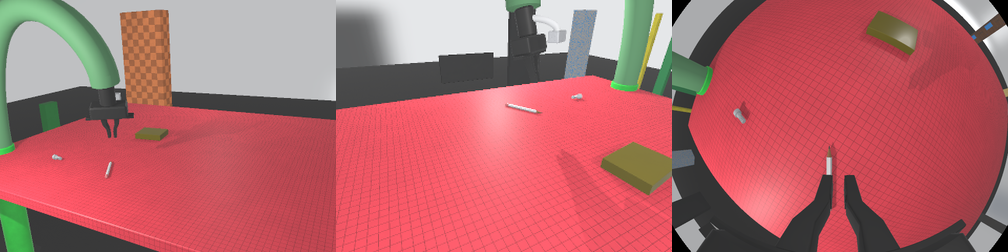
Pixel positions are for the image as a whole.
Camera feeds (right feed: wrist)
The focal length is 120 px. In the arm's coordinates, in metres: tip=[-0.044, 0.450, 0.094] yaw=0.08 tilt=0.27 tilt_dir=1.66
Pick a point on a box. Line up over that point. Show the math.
Box: pixel (894, 32)
Where the gripper would land: (839, 158)
Error right in the picture ≈ 0.102 m
Error up in the picture ≈ 0.231 m
Picture right, in the arm's axes = (cos(yaw), sin(yaw)) = (cos(0.08), sin(0.08)) = (0.997, 0.080)
Picture up, in the arm's axes = (-sin(yaw), cos(yaw)) = (-0.080, 0.997)
Move = error right × picture right + error up × picture up = 0.102 × (0.997, 0.080) + 0.231 × (-0.080, 0.997) = (0.083, 0.238) m
Target = tip + move = (-0.044, 0.450) + (0.083, 0.238) = (0.039, 0.688) m
Length of the move = √(0.083² + 0.238²) = 0.252 m
Lined up before moving (within 0.02 m)? 0.252 ≥ 0.02, so no
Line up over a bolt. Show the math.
Bolt: pixel (738, 115)
Where the gripper would land: (839, 158)
Error right in the picture ≈ -0.186 m
Error up in the picture ≈ 0.065 m
Picture right, in the arm's axes = (cos(yaw), sin(yaw)) = (cos(0.08), sin(0.08)) = (0.997, 0.080)
Picture up, in the arm's axes = (-sin(yaw), cos(yaw)) = (-0.080, 0.997)
Move = error right × picture right + error up × picture up = -0.186 × (0.997, 0.080) + 0.065 × (-0.080, 0.997) = (-0.191, 0.050) m
Target = tip + move = (-0.044, 0.450) + (-0.191, 0.050) = (-0.235, 0.500) m
Length of the move = √((-0.191)² + 0.050²) = 0.197 m
Lined up before moving (within 0.02 m)? 0.197 ≥ 0.02, so no
